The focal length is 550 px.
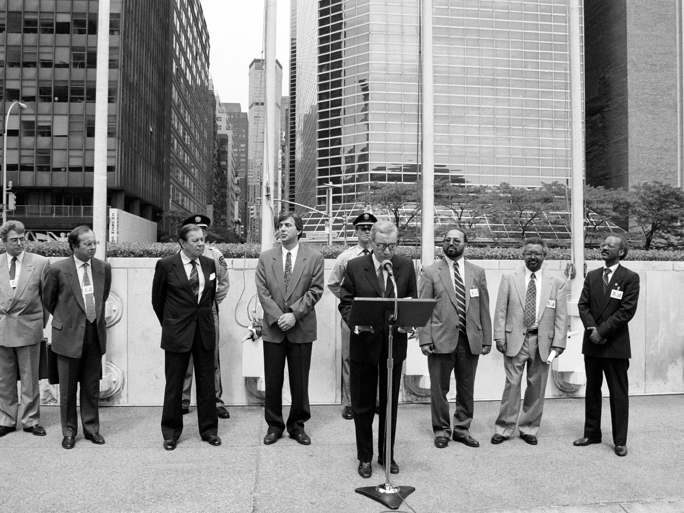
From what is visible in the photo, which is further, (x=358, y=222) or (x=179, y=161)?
(x=179, y=161)

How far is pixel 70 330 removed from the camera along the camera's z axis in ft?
17.8

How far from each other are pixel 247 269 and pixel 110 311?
70.1 inches

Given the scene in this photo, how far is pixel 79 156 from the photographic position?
47.4m

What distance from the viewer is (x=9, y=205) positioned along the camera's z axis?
32315 mm

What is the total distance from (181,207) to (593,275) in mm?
74984

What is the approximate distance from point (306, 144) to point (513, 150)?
31.1m

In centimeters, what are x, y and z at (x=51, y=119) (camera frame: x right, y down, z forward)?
(-2459, -1160, 4664)

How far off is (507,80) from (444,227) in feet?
68.6

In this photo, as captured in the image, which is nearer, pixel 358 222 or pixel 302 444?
pixel 302 444

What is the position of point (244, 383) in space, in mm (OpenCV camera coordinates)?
(-1249, 1626, 7074)

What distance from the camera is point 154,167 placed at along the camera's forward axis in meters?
59.7

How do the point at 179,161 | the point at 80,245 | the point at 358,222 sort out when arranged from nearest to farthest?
the point at 80,245 < the point at 358,222 < the point at 179,161

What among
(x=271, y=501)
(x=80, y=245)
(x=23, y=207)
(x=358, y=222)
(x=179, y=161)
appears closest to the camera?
(x=271, y=501)

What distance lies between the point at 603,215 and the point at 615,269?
1664 inches

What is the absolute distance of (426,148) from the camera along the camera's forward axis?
287 inches

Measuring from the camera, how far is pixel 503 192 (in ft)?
139

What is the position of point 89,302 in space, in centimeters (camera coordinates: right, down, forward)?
(-256, 47, 559)

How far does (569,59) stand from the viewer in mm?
7632

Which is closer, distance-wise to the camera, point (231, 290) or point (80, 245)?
point (80, 245)

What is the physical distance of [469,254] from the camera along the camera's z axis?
10109mm

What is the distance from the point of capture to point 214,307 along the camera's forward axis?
652 cm

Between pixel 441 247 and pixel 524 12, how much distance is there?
53.5 meters
